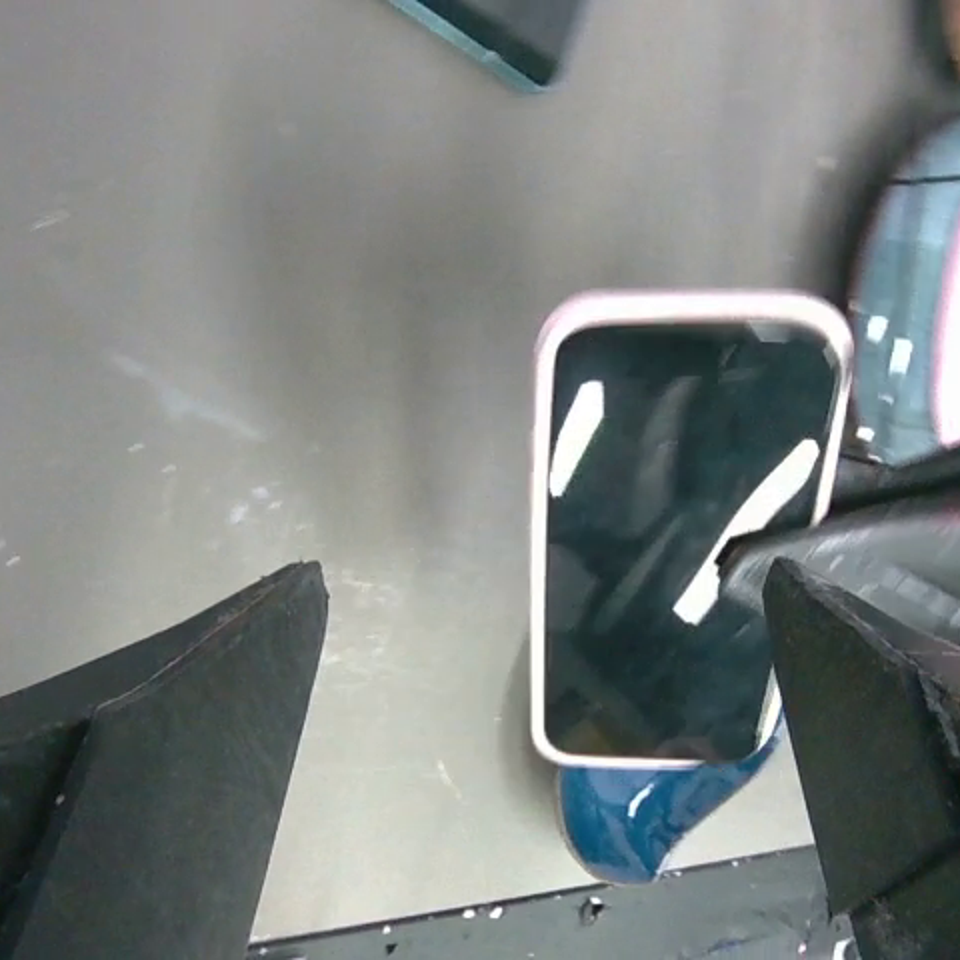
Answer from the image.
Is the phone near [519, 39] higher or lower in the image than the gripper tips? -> Higher.
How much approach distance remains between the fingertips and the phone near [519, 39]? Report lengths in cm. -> 22.2 cm.
